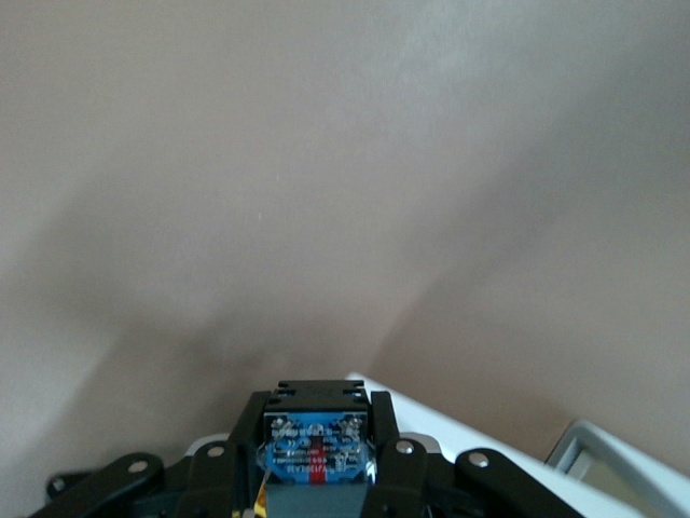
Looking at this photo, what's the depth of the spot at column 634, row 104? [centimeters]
27.4 cm
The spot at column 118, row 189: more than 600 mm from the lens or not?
nope
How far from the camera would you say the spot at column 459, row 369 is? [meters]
0.297 m
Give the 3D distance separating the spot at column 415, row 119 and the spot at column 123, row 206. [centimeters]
20.5 cm
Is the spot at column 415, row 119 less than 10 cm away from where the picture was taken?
nope
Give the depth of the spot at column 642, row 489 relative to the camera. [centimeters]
26.8 cm
